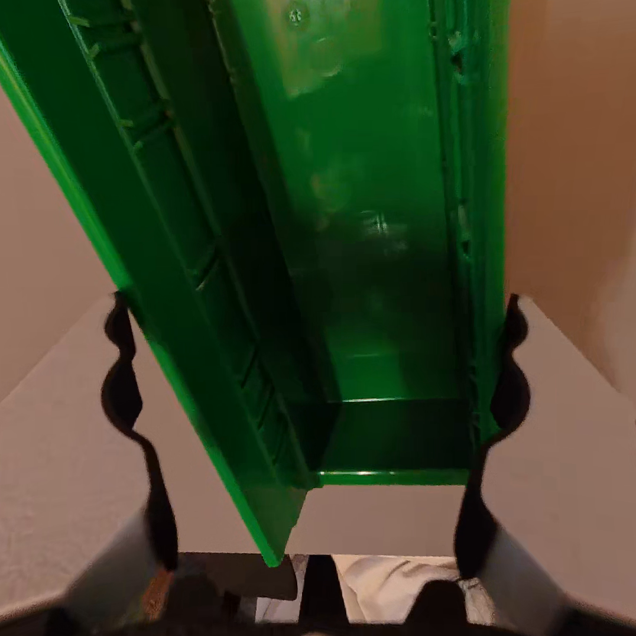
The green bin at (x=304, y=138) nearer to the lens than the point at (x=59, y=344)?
no
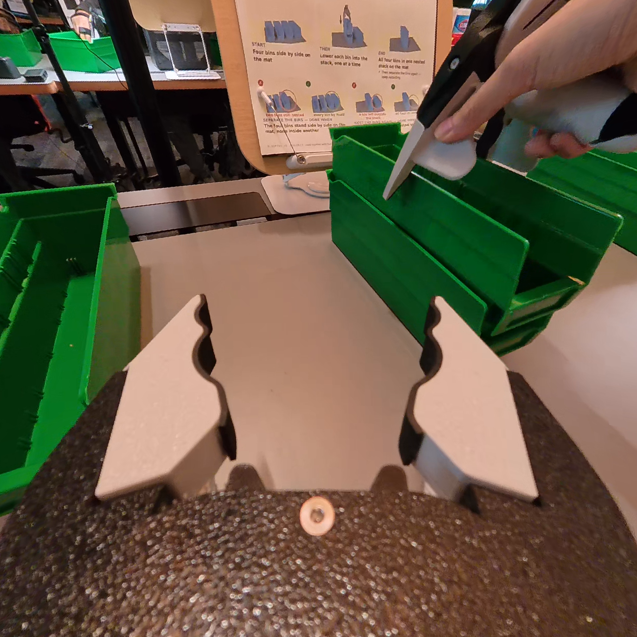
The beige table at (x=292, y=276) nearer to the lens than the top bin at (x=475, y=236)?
no
